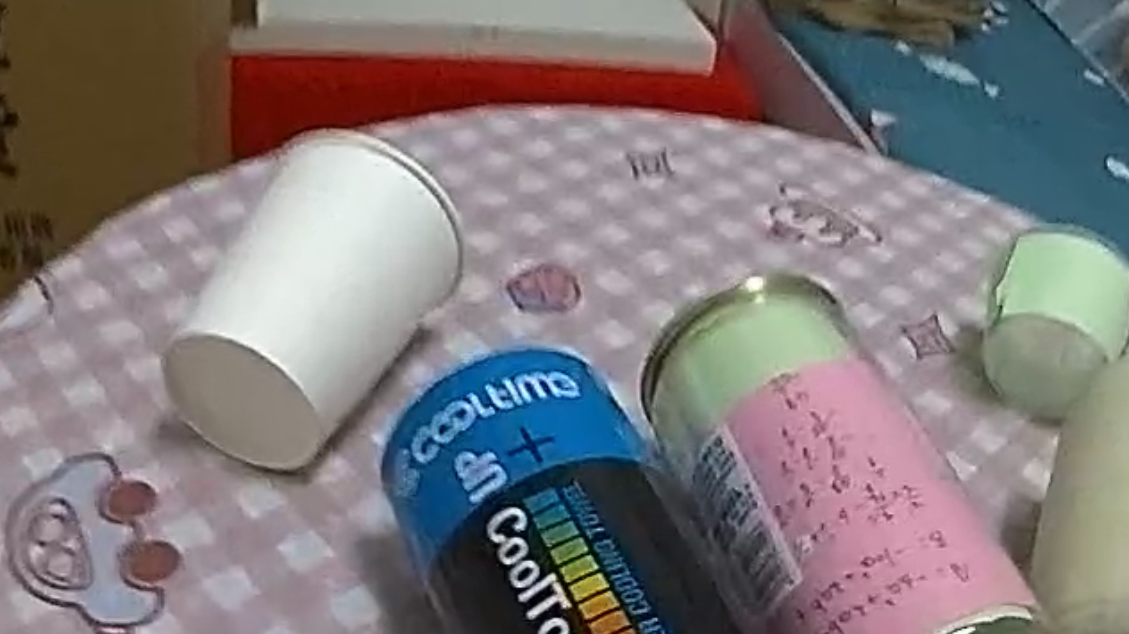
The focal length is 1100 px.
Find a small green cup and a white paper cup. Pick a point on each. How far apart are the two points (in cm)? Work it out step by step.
Small green cup: pixel (1062, 322), depth ≈ 34.4 cm
White paper cup: pixel (320, 299), depth ≈ 30.8 cm
Difference in the image plane ≈ 24.8 cm
Depth difference = 34.4 − 30.8 = 3.6 cm
Total distance = √(difference in the image plane² + depth difference²) = √(24.8² + 3.6²) = 25.1 cm
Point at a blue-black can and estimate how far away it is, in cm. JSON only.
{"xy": [576, 608], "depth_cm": 21.4}
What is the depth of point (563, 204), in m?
0.46
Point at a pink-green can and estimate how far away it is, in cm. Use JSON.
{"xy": [835, 527], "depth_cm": 24.0}
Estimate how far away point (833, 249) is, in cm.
45.5
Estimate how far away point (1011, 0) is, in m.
1.73
